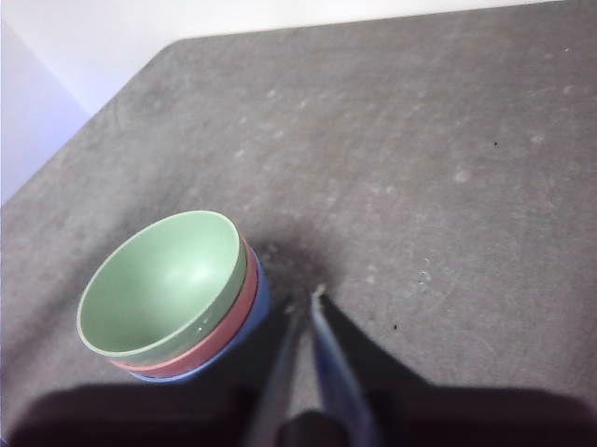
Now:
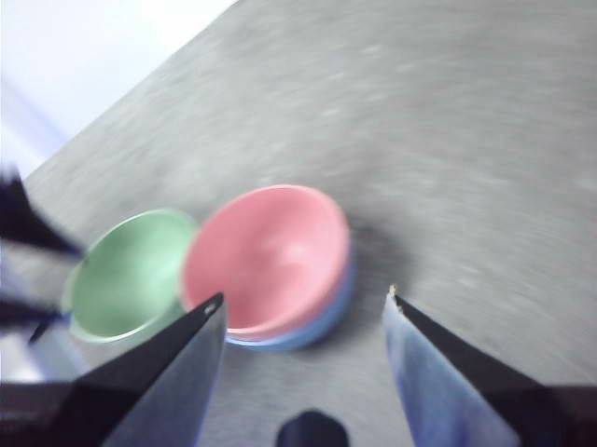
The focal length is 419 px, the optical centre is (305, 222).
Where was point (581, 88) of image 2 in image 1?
[444, 100]
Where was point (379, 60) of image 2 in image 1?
[277, 102]
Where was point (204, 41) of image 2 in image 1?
[116, 107]
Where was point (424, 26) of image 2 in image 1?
[313, 68]
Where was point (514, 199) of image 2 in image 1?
[401, 201]
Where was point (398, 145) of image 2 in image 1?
[301, 172]
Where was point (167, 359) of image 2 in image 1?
on the gripper
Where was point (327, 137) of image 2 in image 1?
[238, 175]
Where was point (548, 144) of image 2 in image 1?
[423, 151]
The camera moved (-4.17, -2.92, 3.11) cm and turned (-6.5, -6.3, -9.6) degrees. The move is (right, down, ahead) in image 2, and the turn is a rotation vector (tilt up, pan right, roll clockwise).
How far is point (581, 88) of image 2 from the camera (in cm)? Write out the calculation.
Match in image 1: (444, 100)
Lens distortion: small
Corrected for the turn = (444, 100) rotated by (6.5, 6.3, 9.6) degrees = (528, 71)
Parallax in x = 528 - 581 = -53 px
Pixels from centre = 528 - 305 = 223 px
Depth = (focal length * move right - pixels from centre * move ahead) / parallax = (419 * (-4.17) - 223 * 3.11) / (-53) = (-1747.23 - 693.53) / (-53) = -2440.76 / (-53) = 46.1 cm
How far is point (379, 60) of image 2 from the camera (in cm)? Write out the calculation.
Match in image 1: (277, 102)
Lens distortion: small
Corrected for the turn = (277, 102) rotated by (6.5, 6.3, 9.6) degrees = (348, 49)
Parallax in x = 348 - 379 = -31 px
Pixels from centre = 348 - 305 = 43 px
Depth = (focal length * move right - pixels from centre * move ahead) / parallax = (419 * (-4.17) - 43 * 3.11) / (-31) = (-1747.23 - 133.73) / (-31) = -1880.96 / (-31) = 60.7 cm
